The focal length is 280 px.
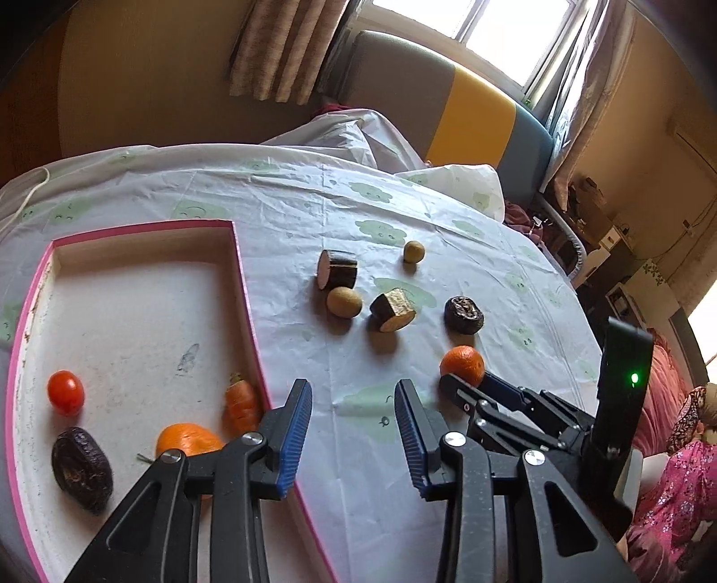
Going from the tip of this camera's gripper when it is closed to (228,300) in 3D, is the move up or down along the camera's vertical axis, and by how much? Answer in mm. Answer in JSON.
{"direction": "up", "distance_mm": 44}

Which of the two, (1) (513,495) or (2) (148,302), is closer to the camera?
(1) (513,495)

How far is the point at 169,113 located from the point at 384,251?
1.172 meters

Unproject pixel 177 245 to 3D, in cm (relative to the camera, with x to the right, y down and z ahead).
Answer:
(-15.0, -5.7, 19.7)

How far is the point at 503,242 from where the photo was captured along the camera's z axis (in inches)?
17.97

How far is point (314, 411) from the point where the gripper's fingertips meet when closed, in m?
0.059

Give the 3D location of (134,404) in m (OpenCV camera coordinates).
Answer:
(-0.136, 0.057, 0.125)

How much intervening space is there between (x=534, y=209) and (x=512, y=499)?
5.428ft

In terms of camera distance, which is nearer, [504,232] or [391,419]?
[391,419]

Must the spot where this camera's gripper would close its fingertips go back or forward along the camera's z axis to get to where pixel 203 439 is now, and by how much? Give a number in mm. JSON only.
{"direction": "back", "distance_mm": 18}

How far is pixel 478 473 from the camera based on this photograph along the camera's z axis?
6.1 centimetres

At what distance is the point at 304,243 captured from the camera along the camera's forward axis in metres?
0.268

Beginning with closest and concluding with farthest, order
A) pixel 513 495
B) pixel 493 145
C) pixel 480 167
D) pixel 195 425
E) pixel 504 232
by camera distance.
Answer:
pixel 513 495, pixel 195 425, pixel 504 232, pixel 480 167, pixel 493 145

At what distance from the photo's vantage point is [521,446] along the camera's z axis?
113 mm

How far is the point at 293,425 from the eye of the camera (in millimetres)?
90

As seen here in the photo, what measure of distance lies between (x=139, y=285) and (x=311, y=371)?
6.11 inches

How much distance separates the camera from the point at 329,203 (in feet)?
1.053

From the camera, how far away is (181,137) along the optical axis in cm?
81.1

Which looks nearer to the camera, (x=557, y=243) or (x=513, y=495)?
(x=513, y=495)

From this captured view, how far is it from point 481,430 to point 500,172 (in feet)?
4.353

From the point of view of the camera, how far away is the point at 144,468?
0.106 meters

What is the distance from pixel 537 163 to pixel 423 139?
709mm

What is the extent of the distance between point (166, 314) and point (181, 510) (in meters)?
0.159

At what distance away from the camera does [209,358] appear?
165mm

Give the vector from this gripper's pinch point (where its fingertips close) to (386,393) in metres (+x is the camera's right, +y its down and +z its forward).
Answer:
(0.026, 0.026, 0.069)

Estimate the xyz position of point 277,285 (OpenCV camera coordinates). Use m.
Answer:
(-0.063, -0.023, 0.226)

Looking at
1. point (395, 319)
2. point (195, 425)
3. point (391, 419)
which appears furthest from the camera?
point (395, 319)
